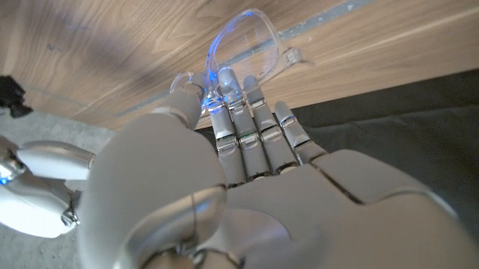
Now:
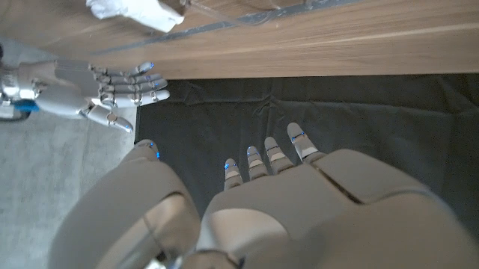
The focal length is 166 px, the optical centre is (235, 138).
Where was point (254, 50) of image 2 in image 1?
[282, 77]
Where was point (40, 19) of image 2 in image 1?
[77, 84]
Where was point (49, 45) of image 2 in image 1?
[80, 114]
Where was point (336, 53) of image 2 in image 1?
[374, 61]
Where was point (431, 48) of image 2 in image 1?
out of view
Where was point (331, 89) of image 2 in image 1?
[370, 105]
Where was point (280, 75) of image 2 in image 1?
[306, 104]
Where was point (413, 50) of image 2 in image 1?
out of view
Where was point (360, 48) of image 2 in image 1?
[403, 48]
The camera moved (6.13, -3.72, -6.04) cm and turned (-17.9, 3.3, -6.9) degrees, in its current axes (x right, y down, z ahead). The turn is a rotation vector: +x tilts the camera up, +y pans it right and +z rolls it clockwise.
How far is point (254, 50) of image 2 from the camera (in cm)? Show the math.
In image 1: (282, 77)
Lens distortion: small, but non-square pixels can throw off triangulation
Depth: about 38.8 cm
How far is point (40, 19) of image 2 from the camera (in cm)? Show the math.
In image 1: (77, 84)
Lens distortion: small, but non-square pixels can throw off triangulation
Depth: about 40.6 cm
